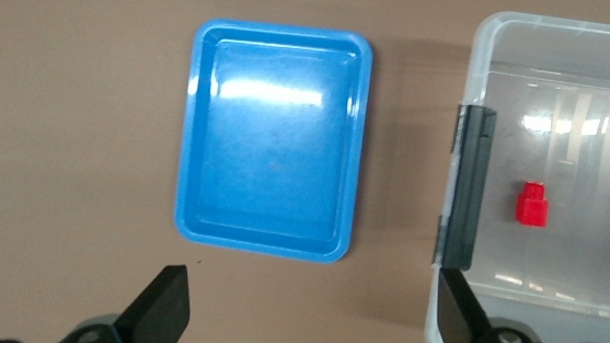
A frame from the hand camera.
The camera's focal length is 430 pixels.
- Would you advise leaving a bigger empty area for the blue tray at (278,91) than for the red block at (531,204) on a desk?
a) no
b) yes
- b
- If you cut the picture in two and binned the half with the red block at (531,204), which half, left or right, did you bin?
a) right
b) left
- a
